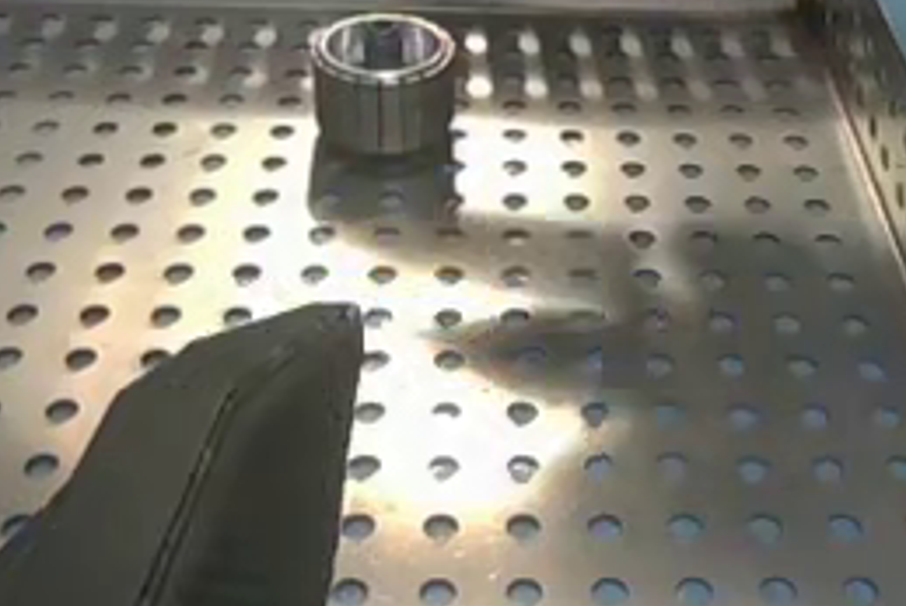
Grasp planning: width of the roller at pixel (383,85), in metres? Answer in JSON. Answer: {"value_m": 0.033}
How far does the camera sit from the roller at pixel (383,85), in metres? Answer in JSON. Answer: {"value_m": 0.325}
